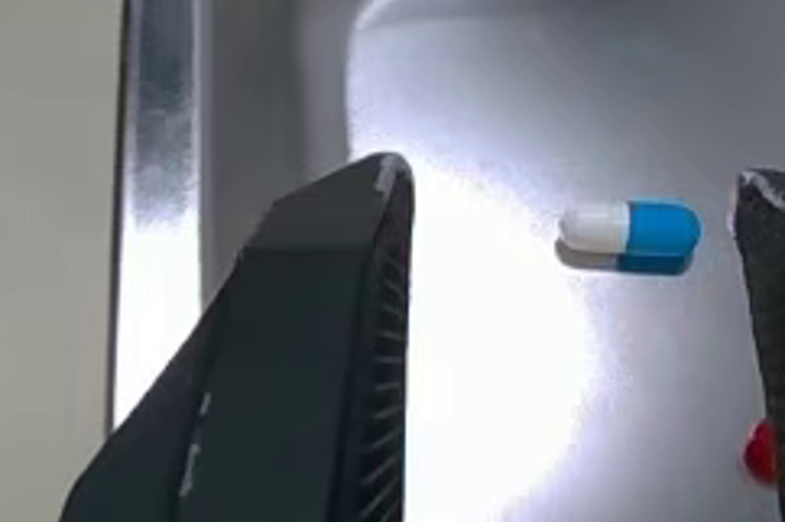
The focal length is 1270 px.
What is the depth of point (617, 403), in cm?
17.1
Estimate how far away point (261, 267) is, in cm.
7.7
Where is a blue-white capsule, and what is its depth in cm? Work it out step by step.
Position in the image: (647, 235)
Edges: (562, 236), (699, 236)
Size in the image = 699 − 562 = 137 px
Real size ≈ 2.0 cm
Depth = focal length × real size ÷ size in the image = 1270 × 2.0 ÷ 137 = 18.5 cm
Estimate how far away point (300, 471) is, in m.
0.063
